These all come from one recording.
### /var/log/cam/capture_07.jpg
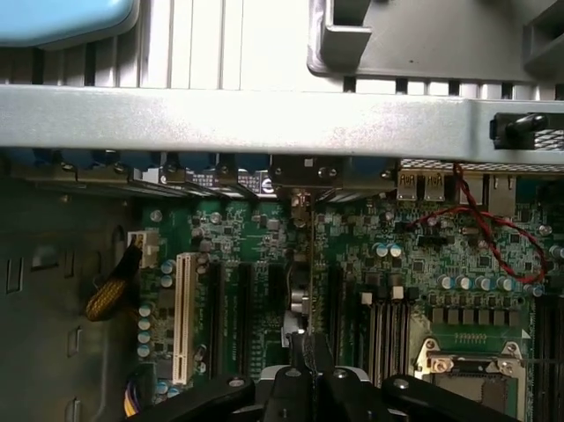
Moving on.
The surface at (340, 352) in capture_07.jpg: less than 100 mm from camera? no
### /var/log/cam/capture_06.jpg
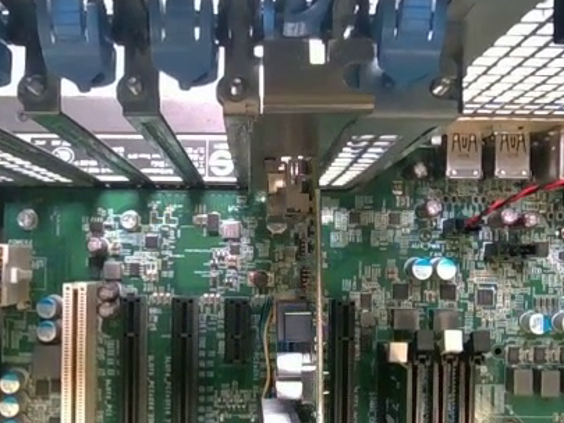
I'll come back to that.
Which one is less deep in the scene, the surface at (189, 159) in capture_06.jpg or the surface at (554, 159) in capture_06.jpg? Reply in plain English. Between the surface at (189, 159) in capture_06.jpg and the surface at (554, 159) in capture_06.jpg, the lens is nearest to the surface at (189, 159) in capture_06.jpg.
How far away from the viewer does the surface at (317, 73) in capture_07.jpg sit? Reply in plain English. The camera sees the surface at (317, 73) in capture_07.jpg at a depth of 260 mm.
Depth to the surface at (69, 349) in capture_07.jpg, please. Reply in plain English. In camera coordinates, the surface at (69, 349) in capture_07.jpg has a depth of 179 mm.
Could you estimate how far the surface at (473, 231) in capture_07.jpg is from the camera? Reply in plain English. From where the picture was taken, the surface at (473, 231) in capture_07.jpg is about 239 mm away.
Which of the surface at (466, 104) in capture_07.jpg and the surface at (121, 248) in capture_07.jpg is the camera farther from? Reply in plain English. Between the surface at (466, 104) in capture_07.jpg and the surface at (121, 248) in capture_07.jpg, the greater distance from the camera belongs to the surface at (121, 248) in capture_07.jpg.
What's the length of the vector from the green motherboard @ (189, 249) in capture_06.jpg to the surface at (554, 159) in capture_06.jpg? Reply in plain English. Taking depth into account, the green motherboard @ (189, 249) in capture_06.jpg and the surface at (554, 159) in capture_06.jpg are 139 mm apart.
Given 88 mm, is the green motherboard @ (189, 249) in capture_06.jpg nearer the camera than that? no
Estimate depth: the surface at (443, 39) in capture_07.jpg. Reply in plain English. The distance from the camera to the surface at (443, 39) in capture_07.jpg is 256 mm.
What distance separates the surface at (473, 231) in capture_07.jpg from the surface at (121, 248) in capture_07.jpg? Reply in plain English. Between the surface at (473, 231) in capture_07.jpg and the surface at (121, 248) in capture_07.jpg, the distance is 240 mm.
